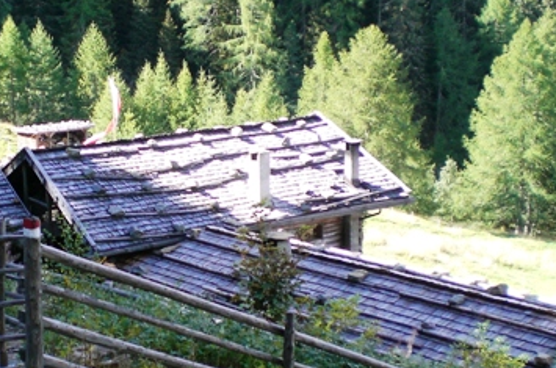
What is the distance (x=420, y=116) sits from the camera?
69.9 meters

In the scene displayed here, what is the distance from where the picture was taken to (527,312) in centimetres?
1148

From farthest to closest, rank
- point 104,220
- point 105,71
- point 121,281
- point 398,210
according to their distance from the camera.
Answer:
point 105,71 > point 398,210 > point 104,220 > point 121,281

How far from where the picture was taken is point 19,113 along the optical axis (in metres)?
55.1

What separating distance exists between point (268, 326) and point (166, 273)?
724 centimetres

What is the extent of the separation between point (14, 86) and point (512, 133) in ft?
97.6

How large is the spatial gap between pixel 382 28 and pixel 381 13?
1688 millimetres

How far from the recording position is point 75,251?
1352cm

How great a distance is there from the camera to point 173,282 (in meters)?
13.1

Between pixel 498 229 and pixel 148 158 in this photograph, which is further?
pixel 498 229

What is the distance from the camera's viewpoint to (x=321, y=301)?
1186 cm

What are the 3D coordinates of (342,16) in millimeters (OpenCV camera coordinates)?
(5239, -13769, 73972)

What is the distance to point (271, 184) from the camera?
56.8 feet

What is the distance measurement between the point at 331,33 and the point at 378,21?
15.9ft

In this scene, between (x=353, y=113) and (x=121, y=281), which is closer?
(x=121, y=281)

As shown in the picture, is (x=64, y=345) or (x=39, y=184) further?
(x=39, y=184)

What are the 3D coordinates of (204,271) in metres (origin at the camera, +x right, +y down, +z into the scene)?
(-1.12, 1.33, 13.56)

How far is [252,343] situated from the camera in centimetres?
752

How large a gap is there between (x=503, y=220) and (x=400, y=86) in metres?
9.19

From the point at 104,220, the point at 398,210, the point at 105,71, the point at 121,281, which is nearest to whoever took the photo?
the point at 121,281

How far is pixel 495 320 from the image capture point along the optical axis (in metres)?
11.3

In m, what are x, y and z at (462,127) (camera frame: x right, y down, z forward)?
(13.62, -4.19, 67.66)

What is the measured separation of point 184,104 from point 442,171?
1651 centimetres
